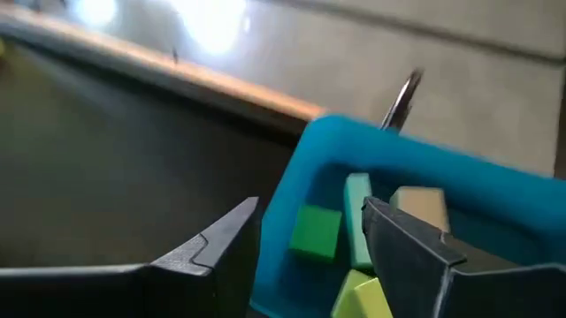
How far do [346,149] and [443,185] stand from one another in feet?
0.236

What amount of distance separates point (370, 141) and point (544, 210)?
11.4cm

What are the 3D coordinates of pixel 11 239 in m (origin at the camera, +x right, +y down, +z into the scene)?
(-0.231, 0.068, 0.238)

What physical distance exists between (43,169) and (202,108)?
159 millimetres

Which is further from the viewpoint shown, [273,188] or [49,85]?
[49,85]

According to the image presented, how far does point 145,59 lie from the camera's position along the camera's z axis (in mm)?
305

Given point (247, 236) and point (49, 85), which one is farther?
point (49, 85)

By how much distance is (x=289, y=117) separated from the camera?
0.865ft

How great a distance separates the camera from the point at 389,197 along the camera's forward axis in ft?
0.752

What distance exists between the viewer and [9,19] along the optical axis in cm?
34.0

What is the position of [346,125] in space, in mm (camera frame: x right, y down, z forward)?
(39, -22, 195)

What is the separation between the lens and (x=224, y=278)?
0.211ft

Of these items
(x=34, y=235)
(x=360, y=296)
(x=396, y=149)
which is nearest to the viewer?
(x=360, y=296)

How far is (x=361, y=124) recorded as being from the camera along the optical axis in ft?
0.621

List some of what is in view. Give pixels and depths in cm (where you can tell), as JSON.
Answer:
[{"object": "green cube", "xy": [316, 232], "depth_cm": 19.4}, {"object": "mint bar", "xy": [357, 219]}, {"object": "tan block", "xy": [418, 206], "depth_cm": 19.2}]

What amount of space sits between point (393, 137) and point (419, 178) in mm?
44

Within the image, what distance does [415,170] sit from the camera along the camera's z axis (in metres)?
0.202

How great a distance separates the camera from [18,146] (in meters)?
0.282
